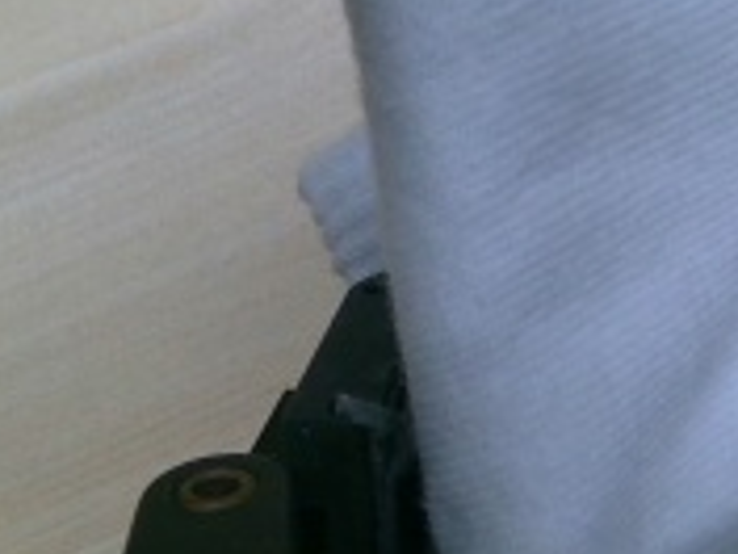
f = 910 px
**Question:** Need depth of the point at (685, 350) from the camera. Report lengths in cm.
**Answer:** 6.9 cm.

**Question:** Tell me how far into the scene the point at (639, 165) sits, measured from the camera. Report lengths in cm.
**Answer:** 6.5 cm.

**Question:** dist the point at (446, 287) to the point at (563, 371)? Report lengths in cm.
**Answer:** 1.1 cm.

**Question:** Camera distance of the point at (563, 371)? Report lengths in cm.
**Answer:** 6.7 cm.

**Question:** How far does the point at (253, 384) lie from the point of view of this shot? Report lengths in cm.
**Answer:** 17.2 cm.

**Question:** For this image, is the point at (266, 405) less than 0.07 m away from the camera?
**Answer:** No.

